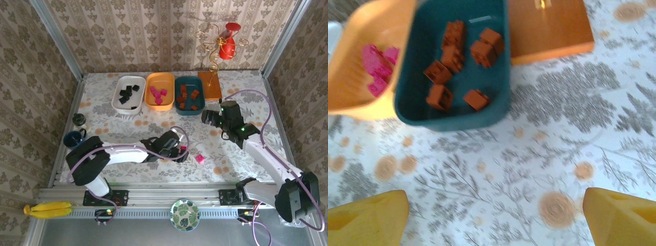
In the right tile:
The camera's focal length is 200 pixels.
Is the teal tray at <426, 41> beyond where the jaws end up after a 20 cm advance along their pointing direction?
yes
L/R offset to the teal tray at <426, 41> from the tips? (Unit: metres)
left: 0.118
